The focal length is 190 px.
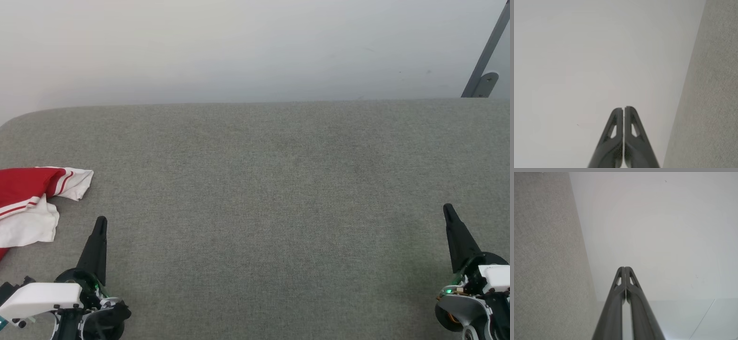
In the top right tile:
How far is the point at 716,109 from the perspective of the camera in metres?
0.28

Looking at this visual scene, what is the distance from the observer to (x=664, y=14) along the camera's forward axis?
1.730 ft

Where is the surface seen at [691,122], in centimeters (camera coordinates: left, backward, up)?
(-12.5, -37.0, -7.4)

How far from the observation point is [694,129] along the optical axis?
1.155 feet

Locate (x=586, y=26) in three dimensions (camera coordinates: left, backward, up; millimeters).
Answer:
(112, -523, 159)

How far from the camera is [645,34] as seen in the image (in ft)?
1.81

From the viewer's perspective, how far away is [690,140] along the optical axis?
37.1cm

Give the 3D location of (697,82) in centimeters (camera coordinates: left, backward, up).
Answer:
(-13.0, -35.1, 0.4)

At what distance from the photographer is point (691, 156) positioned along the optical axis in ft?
1.20

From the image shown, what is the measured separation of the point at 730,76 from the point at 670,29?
341 mm

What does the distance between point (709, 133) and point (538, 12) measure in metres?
0.48

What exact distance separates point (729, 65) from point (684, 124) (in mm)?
206

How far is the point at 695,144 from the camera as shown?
34.6 cm

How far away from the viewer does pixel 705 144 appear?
0.30 m

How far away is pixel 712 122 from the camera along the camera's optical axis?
283 millimetres
